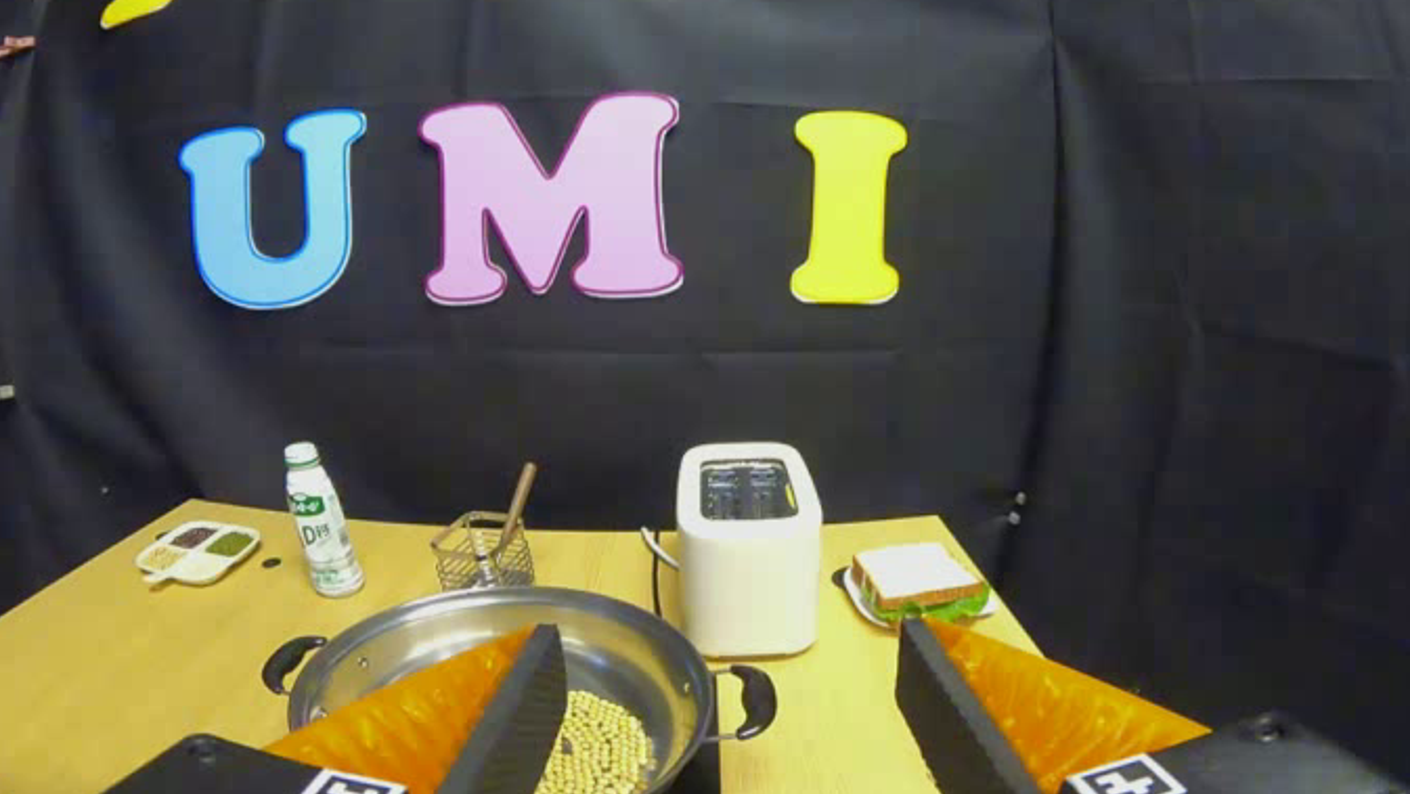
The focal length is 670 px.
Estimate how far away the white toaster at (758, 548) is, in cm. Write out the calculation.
Actual size ≈ 11.8 cm
Endpoints: (682, 552), (821, 546)
Apparent size = √((821 - 682)² + (552 - 546)²) = 139 px
Distance from the camera = focal length · actual size / apparent size = 670 · 11.8 / 139 = 56.9 cm
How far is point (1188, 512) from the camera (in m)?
0.77
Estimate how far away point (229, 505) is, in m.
0.84
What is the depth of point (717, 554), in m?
0.54
